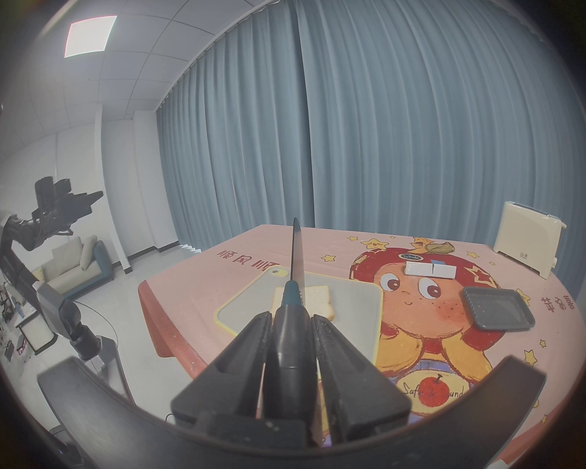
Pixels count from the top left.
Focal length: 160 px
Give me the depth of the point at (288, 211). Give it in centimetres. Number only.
128.7

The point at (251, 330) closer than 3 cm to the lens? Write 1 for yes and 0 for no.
0

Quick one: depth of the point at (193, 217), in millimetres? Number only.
2216

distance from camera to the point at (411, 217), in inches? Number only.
33.5

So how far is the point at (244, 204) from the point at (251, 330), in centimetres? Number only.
162.0

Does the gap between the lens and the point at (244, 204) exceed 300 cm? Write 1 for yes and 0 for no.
0

